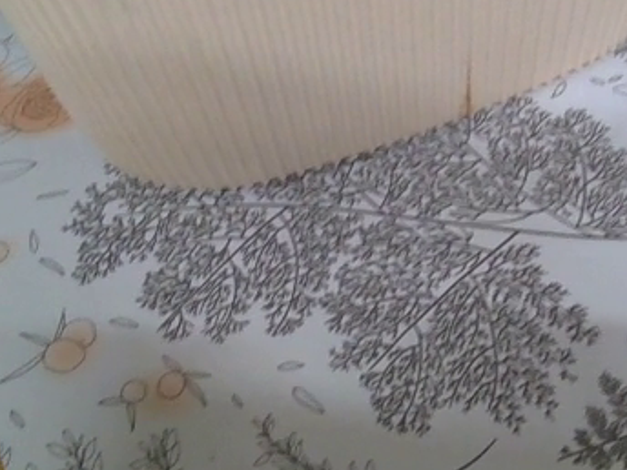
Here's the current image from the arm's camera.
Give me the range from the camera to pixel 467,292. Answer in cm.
Around 17cm
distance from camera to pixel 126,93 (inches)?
Around 7in
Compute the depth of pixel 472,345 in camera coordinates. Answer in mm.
Around 164mm
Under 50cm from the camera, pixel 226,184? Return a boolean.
True
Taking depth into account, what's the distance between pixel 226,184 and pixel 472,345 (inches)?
Around 3in
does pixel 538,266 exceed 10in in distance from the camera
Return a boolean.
False
